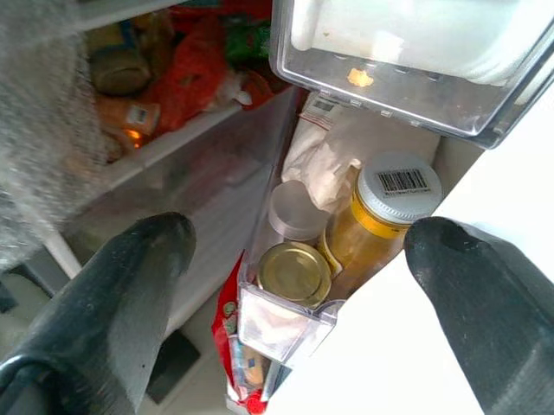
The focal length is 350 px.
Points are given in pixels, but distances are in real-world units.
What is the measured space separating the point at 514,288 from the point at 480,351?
0.056ft

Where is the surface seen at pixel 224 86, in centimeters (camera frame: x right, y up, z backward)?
(-8.0, 17.8, -52.5)

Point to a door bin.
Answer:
[286,323]

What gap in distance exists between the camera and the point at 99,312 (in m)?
0.057

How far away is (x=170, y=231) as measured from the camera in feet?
0.268

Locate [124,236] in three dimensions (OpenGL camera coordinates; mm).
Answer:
(-34, -7, -76)

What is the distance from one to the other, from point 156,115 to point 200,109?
6.9 centimetres

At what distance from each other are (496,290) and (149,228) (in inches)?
2.86

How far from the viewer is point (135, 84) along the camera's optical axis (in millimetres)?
473

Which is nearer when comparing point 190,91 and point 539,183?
point 539,183

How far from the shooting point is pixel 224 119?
556mm

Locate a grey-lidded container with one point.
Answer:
(296,213)

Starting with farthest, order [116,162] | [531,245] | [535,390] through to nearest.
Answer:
1. [116,162]
2. [531,245]
3. [535,390]

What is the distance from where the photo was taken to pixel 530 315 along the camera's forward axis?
0.196 feet

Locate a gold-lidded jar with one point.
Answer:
(294, 272)

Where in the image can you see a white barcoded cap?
[393, 194]

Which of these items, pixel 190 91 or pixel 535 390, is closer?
pixel 535 390

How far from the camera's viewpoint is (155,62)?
1.591 feet

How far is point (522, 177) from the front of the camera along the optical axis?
0.314 ft

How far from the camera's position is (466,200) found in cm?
10.6
